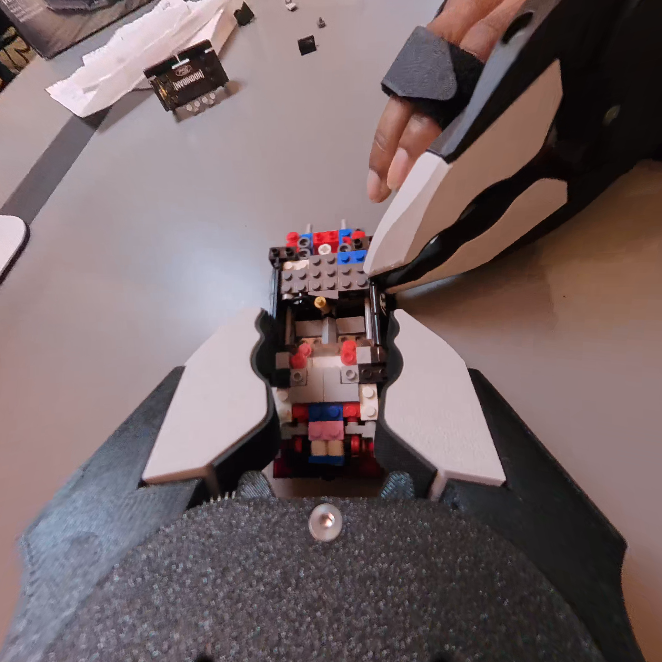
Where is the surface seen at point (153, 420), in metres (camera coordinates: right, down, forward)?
(-0.045, 0.023, 0.071)

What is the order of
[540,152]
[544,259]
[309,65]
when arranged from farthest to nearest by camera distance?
[309,65] > [544,259] > [540,152]

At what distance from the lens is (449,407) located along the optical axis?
0.08 metres

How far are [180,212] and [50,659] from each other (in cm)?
24.3

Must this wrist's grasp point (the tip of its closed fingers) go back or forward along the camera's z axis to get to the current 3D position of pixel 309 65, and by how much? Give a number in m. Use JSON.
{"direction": "forward", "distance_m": 0.117}

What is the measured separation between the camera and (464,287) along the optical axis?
160 mm

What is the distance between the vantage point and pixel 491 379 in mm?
141

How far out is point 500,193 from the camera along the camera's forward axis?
0.13 meters

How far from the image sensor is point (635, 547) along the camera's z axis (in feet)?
0.36

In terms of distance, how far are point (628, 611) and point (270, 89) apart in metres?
0.40

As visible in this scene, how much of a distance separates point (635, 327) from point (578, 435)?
0.211ft

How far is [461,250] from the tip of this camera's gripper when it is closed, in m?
0.07

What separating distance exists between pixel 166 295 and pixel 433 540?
20.4 cm

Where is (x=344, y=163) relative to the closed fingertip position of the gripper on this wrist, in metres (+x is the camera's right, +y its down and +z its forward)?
(0.011, -0.117, 0.066)

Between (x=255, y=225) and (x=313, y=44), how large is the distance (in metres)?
0.21

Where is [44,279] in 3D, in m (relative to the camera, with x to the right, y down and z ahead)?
(-0.221, -0.040, 0.215)

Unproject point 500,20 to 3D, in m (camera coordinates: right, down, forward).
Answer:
(0.060, -0.111, 0.099)

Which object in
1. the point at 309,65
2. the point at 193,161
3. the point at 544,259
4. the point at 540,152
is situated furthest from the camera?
the point at 309,65

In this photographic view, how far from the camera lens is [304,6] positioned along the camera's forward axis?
0.987ft

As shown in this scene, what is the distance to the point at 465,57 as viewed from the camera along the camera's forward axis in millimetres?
98

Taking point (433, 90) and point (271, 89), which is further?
point (271, 89)

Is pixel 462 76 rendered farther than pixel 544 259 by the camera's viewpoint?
No

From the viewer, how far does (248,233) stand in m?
0.20

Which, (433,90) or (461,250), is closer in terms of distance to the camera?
(433,90)

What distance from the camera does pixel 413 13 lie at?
0.864 feet

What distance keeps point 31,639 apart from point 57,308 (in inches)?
9.25

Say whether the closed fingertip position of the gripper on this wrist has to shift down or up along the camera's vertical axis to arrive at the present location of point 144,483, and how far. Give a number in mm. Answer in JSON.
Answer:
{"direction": "down", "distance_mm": 41}
